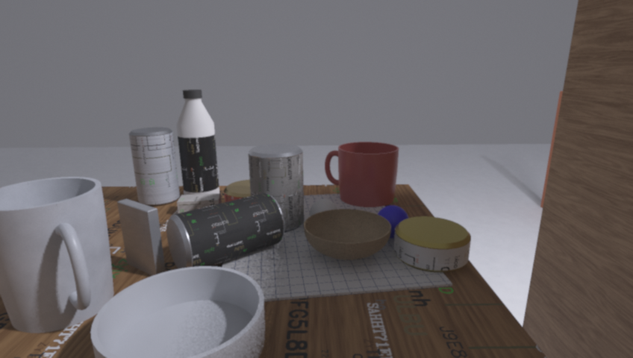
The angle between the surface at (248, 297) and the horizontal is 89 deg.
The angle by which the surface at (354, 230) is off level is 38 deg.
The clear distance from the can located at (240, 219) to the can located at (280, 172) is 0.5 cm.
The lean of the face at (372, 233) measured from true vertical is 47 deg.
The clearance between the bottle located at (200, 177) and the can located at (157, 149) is 0.7 cm.
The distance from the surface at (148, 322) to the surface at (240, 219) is 13.7 cm.
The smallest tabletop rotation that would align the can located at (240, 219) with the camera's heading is 51 deg.
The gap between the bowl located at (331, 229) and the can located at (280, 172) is 3.9 cm.
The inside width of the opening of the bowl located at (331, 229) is 10.0 cm.
